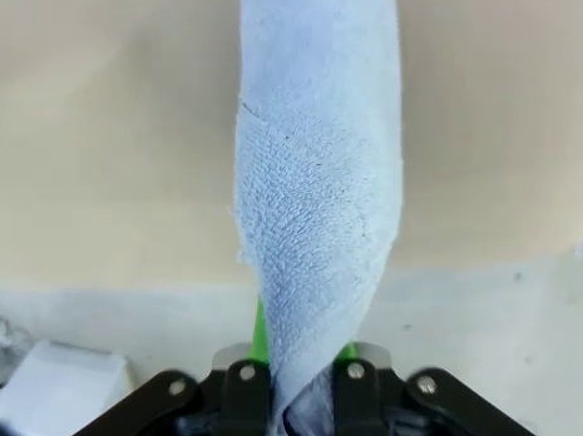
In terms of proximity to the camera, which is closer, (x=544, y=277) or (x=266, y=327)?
(x=266, y=327)

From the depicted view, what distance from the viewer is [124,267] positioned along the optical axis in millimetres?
372

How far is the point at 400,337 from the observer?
1.527 metres

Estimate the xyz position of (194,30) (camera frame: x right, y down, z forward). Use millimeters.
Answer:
(-62, -119, 269)

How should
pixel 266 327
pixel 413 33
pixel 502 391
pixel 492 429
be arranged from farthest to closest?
pixel 502 391, pixel 413 33, pixel 266 327, pixel 492 429

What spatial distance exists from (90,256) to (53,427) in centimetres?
140.8

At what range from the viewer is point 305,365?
0.365 ft

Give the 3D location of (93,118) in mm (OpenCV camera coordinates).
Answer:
(-146, -72, 307)

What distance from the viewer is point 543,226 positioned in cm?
30.3

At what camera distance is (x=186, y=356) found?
1.707 meters

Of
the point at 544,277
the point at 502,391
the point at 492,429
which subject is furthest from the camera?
the point at 502,391

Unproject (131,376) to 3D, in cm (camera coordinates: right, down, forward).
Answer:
(-68.8, 68.7, 179.8)

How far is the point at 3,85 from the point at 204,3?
0.605ft

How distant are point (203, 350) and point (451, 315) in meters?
0.918

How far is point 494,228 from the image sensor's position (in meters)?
0.309

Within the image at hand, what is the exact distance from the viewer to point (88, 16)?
10.65 inches

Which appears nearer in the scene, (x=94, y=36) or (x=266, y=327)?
(x=266, y=327)

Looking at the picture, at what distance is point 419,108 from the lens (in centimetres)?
27.5

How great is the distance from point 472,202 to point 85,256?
318 mm

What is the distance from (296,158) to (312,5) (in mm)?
53

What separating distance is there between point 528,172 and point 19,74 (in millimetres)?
384

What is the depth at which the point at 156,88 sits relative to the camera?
29.1 cm

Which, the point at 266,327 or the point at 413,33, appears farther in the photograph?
the point at 413,33
